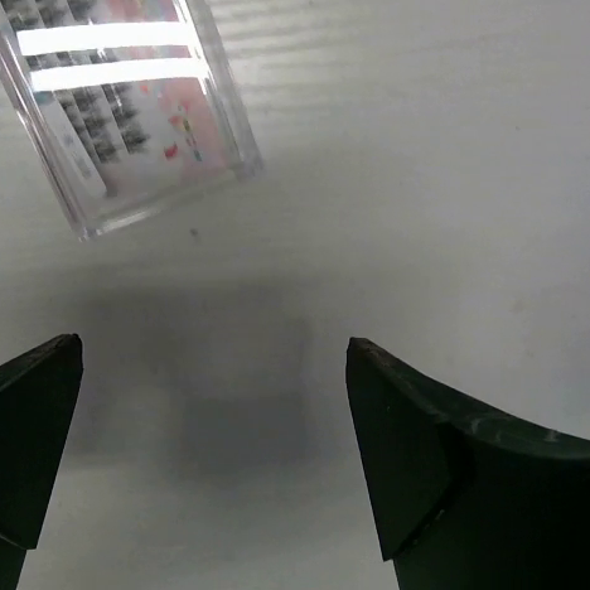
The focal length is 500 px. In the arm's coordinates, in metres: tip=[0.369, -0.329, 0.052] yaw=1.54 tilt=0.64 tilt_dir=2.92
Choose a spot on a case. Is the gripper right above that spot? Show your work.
Case: pixel (116, 76)
Spot straight below the gripper: (202, 316)
Gap right in the image ~ -0.025 m
Gap up in the image ~ 0.080 m
Image right, in the arm's axes = (cos(yaw), sin(yaw)) = (cos(1.54), sin(1.54)) = (0.031, 1.000)
Image up, in the arm's axes = (-sin(yaw), cos(yaw)) = (-1.000, 0.031)
Move = gap right * image right + gap up * image up = -0.025 * (0.031, 1.000) + 0.080 * (-1.000, 0.031) = (-0.081, -0.023) m
New position = tip + move = (0.369, -0.329) + (-0.081, -0.023) = (0.288, -0.352) m
Distance to move = sqrt((-0.081)**2 + (-0.023)**2) = 0.084 m
Lined up (within 0.02 m)? 0.084 >= 0.02, so no
